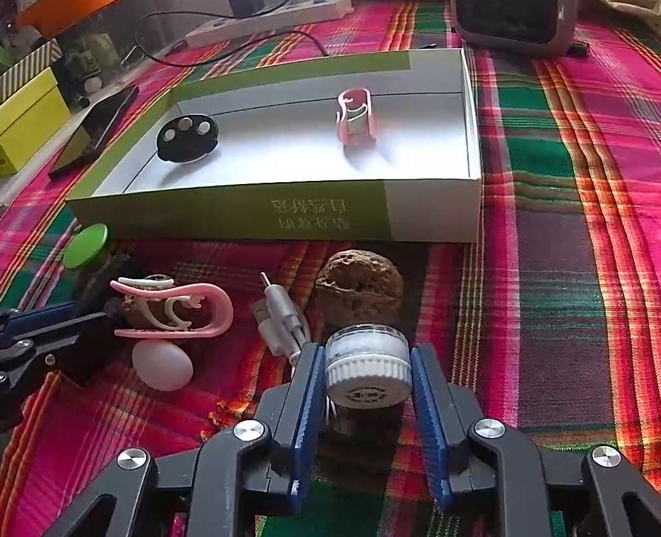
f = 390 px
The camera is separated from the point at (488, 418) by 80 millimeters.
From where the picture was taken, the point at (166, 131) is about 256 millimeters away.
From where the picture was taken, the point at (275, 22) is about 465 millimeters away.
Of the point at (402, 63) and the point at (644, 188), the one with the larger depth is the point at (402, 63).
The estimated depth of the point at (581, 373) from the camera is 114 millimeters.
The distance from the camera to the point at (466, 393) is 92 millimeters.
